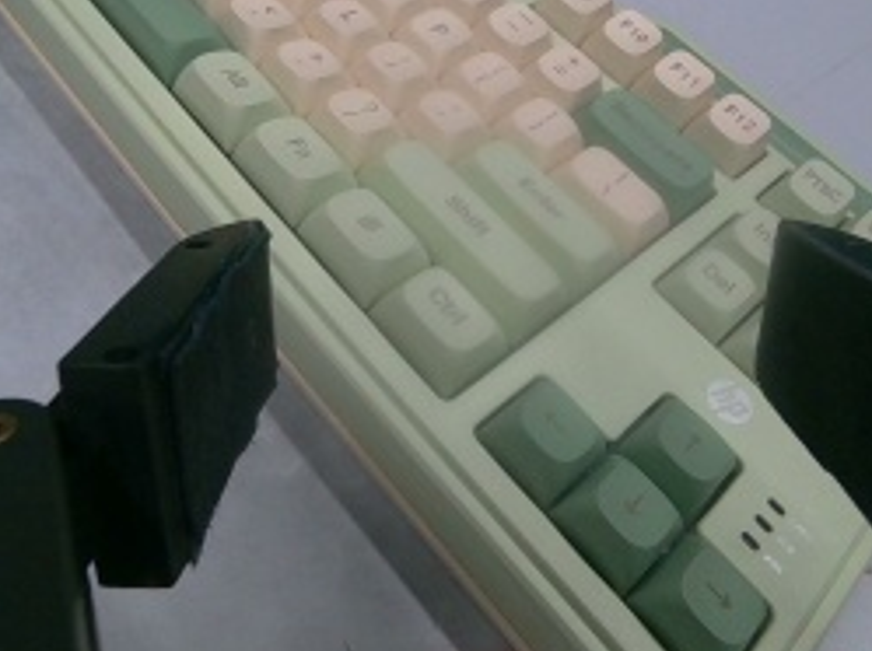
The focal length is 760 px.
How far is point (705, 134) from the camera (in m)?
0.198
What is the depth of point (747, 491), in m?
0.145
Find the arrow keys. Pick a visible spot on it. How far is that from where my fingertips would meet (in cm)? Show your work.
Where the fingertips would meet: pixel (517, 292), depth: about 11.2 cm
Arrow keys: pixel (625, 474), depth: about 13.3 cm
Ahead = object depth - fingertip depth = 13.3 - 11.2 = 2.1 cm
Right of the fingertips: about 2.1 cm
Down from the fingertips: about 3.3 cm
Straight-line distance = sqrt(ahead^2 + right^2 + down^2) = sqrt(2.1^2 + 2.1^2 + 3.3^2) = 4.4 cm
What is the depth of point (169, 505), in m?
0.069
